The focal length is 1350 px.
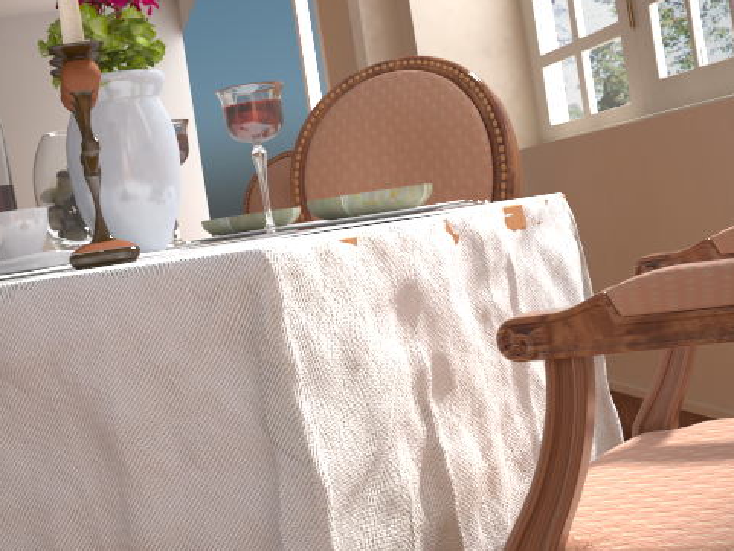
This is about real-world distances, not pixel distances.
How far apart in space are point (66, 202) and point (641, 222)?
207cm

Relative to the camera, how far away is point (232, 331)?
86 centimetres

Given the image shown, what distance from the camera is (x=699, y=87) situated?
312 cm

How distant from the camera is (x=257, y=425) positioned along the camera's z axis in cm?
86

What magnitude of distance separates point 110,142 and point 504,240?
1.25 ft

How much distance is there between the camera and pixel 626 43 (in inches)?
137

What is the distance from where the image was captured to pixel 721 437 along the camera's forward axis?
4.23ft

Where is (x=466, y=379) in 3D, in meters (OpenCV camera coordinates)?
(0.08, 0.09, 1.14)

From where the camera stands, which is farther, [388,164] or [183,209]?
[183,209]

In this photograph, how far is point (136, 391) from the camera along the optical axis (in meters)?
0.88

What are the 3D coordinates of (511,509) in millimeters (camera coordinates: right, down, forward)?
(128, 206, 1214)

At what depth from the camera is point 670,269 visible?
900 mm

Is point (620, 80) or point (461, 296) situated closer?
point (461, 296)

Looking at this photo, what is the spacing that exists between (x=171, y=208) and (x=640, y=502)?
0.51 meters

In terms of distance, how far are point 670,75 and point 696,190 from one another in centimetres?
49

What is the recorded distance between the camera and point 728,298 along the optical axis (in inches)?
34.8

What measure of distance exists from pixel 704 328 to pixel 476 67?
3.41 metres

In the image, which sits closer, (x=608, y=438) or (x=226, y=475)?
(x=226, y=475)

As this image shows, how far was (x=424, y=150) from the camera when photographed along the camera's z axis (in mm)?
2135

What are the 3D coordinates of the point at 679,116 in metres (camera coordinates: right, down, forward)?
(0.67, -0.34, 2.90)

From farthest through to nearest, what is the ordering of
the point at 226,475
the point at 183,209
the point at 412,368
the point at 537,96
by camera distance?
the point at 183,209 > the point at 537,96 > the point at 412,368 > the point at 226,475

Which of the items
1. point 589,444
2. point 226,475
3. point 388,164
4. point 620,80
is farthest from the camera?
point 620,80

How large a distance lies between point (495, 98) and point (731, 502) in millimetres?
1165
